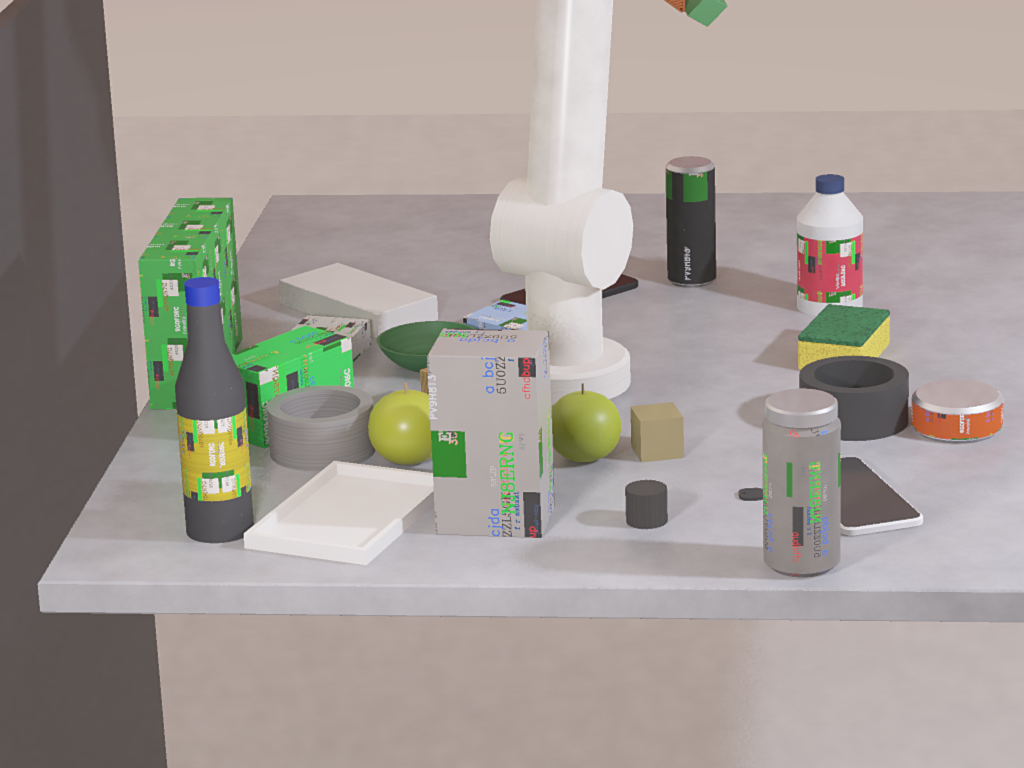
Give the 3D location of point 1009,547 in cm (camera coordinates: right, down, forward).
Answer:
(42.4, 13.9, 260.1)

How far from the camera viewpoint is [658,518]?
8.748ft

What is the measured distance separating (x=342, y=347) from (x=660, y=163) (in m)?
4.170

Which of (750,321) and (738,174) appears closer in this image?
(750,321)

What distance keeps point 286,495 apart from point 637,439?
32.9 centimetres

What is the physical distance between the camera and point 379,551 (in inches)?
103.84

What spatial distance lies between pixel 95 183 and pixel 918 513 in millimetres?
1299

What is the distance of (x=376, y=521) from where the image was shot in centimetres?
269.7

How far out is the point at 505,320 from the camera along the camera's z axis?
3.122m

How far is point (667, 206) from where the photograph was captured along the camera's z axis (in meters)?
3.267

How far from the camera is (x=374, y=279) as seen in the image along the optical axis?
3260 mm

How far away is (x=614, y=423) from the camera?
2.797 metres

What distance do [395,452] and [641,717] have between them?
5.463 ft

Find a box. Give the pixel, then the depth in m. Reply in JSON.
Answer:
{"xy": [163, 275], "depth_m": 2.941}

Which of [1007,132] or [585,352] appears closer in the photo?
[585,352]

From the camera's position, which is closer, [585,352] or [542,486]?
[542,486]

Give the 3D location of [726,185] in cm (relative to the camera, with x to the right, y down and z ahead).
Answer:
(48.3, -44.7, 686.2)

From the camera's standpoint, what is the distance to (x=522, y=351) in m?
2.615
